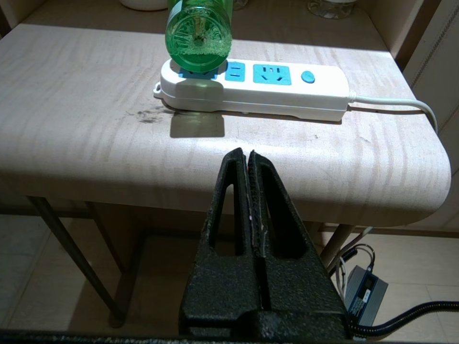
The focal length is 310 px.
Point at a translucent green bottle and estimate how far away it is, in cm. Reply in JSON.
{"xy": [198, 31], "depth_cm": 19.4}
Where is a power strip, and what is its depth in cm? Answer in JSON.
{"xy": [276, 93], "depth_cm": 27.0}
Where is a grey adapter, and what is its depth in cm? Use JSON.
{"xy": [364, 288], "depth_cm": 100.3}
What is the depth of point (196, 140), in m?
0.269
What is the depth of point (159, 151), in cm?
26.4
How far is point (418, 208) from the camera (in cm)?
26.7
